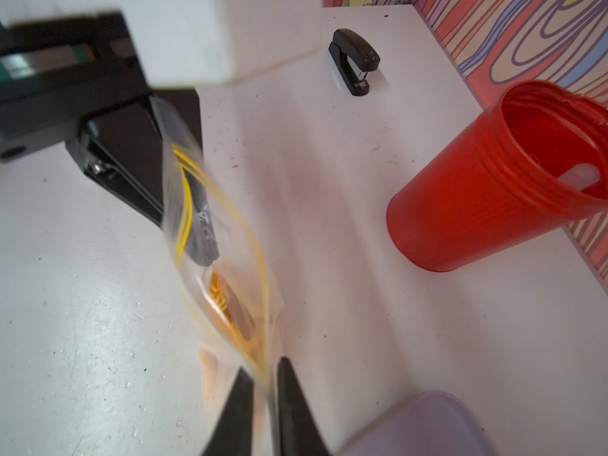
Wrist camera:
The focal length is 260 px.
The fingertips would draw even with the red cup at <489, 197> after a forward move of 12.7 cm.
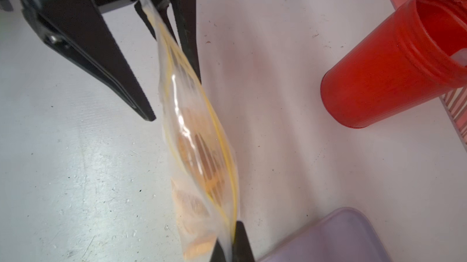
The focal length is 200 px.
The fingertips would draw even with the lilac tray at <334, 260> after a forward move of 9.3 cm.
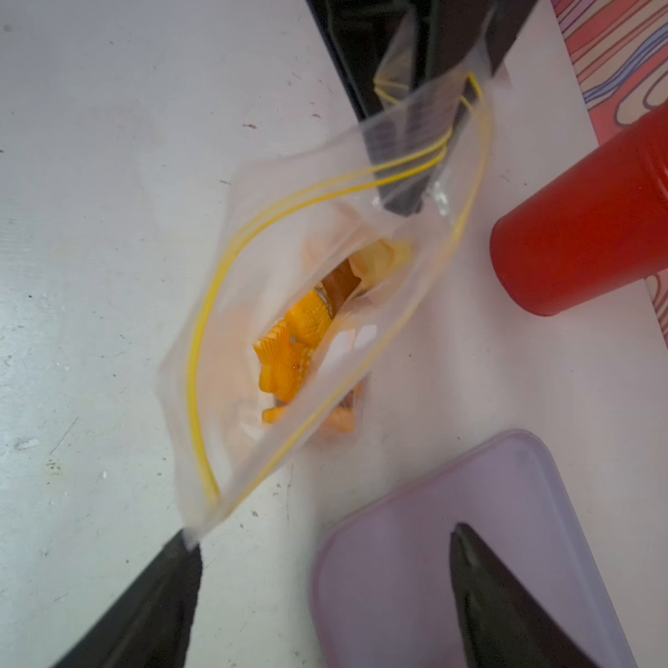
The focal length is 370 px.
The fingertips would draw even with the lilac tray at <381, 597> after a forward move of 8.5 cm.
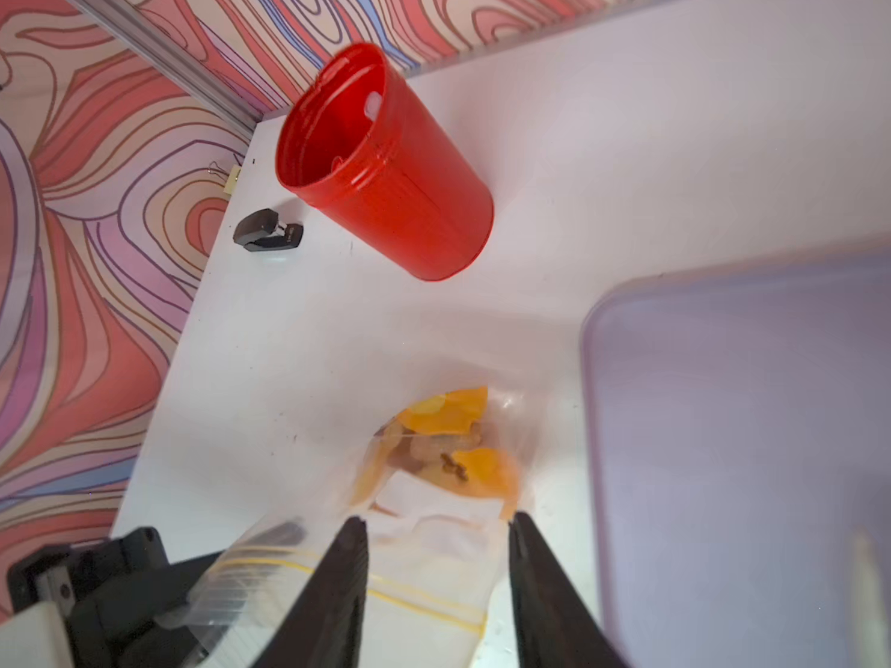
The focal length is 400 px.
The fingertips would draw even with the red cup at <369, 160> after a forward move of 20.0 cm.
